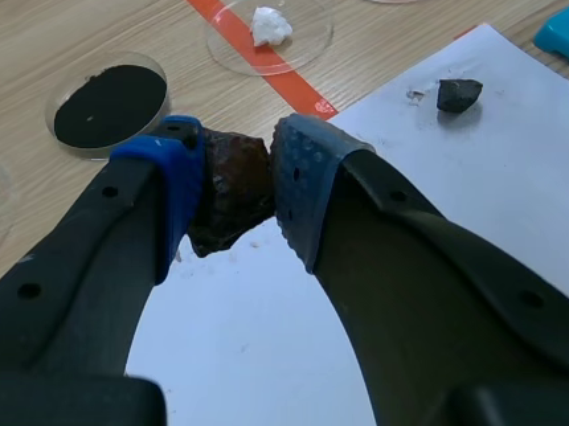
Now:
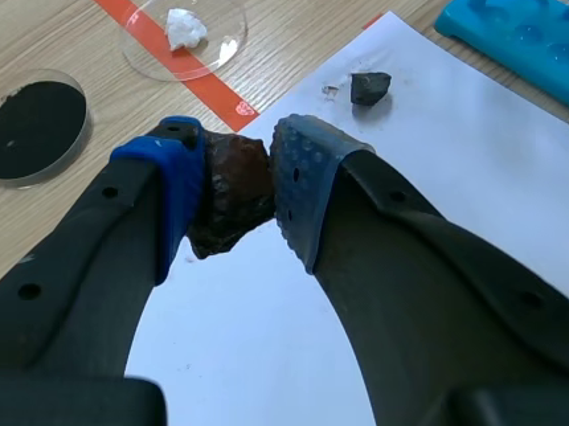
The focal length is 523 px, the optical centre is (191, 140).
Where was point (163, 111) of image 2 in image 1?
[240, 103]
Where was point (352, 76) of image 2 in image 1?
[440, 82]
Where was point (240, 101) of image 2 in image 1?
[319, 98]
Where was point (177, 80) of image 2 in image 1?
[258, 74]
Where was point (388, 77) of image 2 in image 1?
[479, 85]
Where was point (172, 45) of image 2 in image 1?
[256, 41]
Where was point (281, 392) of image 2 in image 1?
[339, 387]
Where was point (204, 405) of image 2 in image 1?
[256, 389]
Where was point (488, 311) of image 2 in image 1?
on the gripper
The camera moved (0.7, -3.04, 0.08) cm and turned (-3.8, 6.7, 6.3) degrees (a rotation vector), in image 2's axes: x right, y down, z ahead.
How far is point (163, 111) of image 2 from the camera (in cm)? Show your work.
In image 1: (240, 103)
Lens distortion: small
Without the rotation = (240, 103) rotated by (3.8, -6.7, -6.3) degrees = (173, 66)
Disparity in y = 66 - 111 = -45 px
Pixels from centre = 66 - 140 = -74 px
Depth = (focal length * move down - pixels from centre * move ahead) / disparity = (523 * (-3.04) - (-74) * 0.08) / (-45) = (-1589.92 - (-5.92)) / (-45) = -1584 / (-45) = 35.2 cm
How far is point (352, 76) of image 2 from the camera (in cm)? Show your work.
In image 1: (440, 82)
Lens distortion: small
Without the rotation = (440, 82) rotated by (3.8, -6.7, -6.3) degrees = (362, 27)
Disparity in y = 27 - 76 = -49 px
Pixels from centre = 27 - 140 = -113 px
Depth = (focal length * move down - pixels from centre * move ahead) / disparity = (523 * (-3.04) - (-113) * 0.08) / (-49) = (-1589.92 - (-9.04)) / (-49) = -1580.88 / (-49) = 32.3 cm
